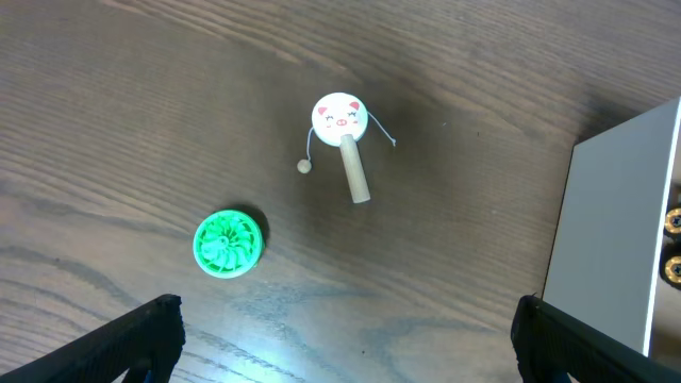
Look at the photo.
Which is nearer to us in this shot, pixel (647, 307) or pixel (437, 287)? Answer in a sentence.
Of pixel (437, 287) and pixel (647, 307), the one nearer the lens is pixel (647, 307).

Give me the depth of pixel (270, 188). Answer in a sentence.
The estimated depth of pixel (270, 188) from the camera is 30.0 centimetres.

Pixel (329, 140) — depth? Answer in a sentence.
Pixel (329, 140) lies at roughly 30.4 centimetres from the camera.

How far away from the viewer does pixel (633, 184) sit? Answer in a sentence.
Pixel (633, 184) appears at a camera distance of 23.4 centimetres.

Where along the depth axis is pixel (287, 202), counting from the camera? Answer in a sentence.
Pixel (287, 202) is at a depth of 29.9 centimetres.

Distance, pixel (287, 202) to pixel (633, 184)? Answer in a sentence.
Measured point to point, pixel (287, 202) and pixel (633, 184) are 25.5 centimetres apart.

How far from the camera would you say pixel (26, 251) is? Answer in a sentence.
The distance between the lens and pixel (26, 251) is 27.6 centimetres.

